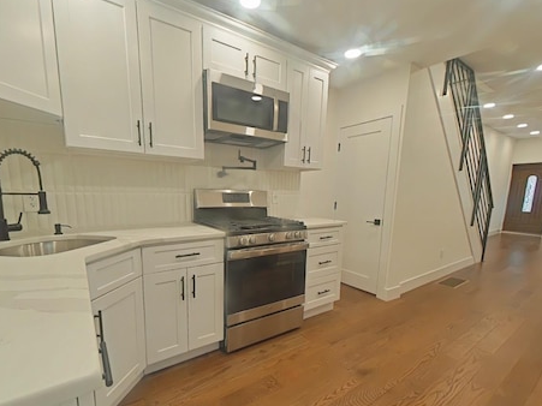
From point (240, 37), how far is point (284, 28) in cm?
38

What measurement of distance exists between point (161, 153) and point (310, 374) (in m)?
1.84

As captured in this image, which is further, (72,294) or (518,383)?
(518,383)

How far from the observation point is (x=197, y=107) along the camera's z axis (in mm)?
2131

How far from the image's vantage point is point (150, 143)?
1939mm

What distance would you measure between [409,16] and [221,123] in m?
1.58

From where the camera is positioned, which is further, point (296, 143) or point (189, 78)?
point (296, 143)

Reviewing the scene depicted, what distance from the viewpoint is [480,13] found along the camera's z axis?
226cm

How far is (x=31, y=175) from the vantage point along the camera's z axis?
69.0 inches

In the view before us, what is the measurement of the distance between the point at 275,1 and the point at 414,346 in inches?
110

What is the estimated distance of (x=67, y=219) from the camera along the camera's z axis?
187 centimetres

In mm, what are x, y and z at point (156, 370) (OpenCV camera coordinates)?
(-782, 1145, 1764)

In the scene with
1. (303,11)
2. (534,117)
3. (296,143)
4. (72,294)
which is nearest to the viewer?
(72,294)

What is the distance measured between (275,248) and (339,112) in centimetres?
230

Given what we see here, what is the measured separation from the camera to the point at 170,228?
2.07 metres

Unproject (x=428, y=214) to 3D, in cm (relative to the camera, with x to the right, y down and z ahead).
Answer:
(201, 18, 372)

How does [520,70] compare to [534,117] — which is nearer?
[520,70]

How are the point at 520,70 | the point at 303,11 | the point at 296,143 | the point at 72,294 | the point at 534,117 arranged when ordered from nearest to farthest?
the point at 72,294
the point at 303,11
the point at 296,143
the point at 520,70
the point at 534,117

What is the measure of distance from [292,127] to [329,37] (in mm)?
773

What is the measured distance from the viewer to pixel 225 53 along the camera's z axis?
224 centimetres

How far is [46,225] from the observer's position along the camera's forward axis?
179 centimetres

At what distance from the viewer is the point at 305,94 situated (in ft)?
9.05

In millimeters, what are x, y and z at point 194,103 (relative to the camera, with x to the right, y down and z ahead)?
(-569, -701, 2113)
